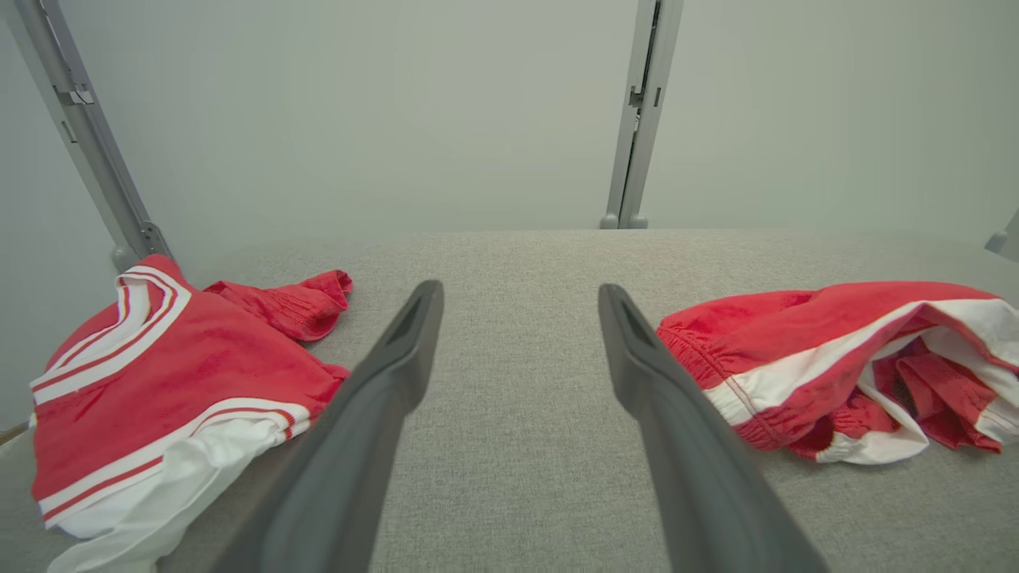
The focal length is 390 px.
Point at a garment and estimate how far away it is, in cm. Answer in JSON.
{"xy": [844, 371], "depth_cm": 20.2}
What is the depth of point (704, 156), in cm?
79.1
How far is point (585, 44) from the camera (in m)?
0.676
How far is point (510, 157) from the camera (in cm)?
77.0
